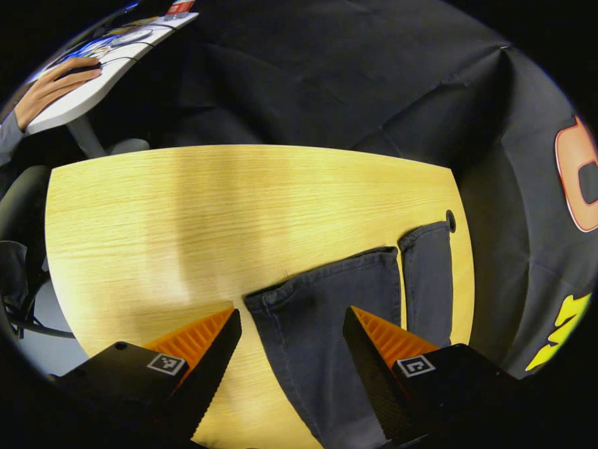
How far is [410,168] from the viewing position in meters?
0.34

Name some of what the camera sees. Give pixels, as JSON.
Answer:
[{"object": "white desk", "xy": [86, 96]}]

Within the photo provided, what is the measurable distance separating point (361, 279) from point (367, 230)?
7.1 centimetres

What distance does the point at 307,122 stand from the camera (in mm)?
628

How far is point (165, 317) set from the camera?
13.7cm

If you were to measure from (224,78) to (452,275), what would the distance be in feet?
2.88

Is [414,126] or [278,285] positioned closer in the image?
[278,285]

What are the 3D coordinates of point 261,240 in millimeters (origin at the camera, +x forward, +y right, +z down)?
(192, -34, 17)

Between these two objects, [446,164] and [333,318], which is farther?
[446,164]

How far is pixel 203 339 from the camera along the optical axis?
0.09 meters

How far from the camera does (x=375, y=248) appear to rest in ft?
0.82

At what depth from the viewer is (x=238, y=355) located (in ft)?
0.51

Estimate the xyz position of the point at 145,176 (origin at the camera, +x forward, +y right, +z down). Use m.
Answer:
(0.152, -0.140, -0.050)

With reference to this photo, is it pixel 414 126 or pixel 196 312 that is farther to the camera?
pixel 414 126

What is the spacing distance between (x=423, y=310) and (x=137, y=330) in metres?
0.38

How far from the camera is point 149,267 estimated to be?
0.14 metres

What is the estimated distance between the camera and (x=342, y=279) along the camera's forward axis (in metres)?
0.21

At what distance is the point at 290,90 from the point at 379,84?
26.0 cm
